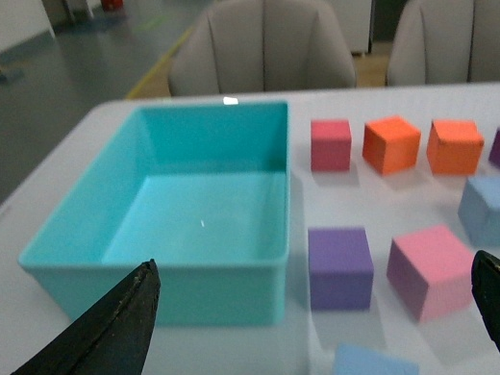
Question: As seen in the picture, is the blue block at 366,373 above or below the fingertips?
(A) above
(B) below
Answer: (B)

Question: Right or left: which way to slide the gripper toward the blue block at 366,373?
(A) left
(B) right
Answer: (B)

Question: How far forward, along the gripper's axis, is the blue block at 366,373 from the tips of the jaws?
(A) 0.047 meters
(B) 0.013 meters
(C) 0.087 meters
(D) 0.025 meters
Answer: (C)

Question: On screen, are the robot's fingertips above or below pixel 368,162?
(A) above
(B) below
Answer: (B)

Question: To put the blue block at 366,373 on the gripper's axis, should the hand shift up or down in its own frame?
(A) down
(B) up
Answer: (A)

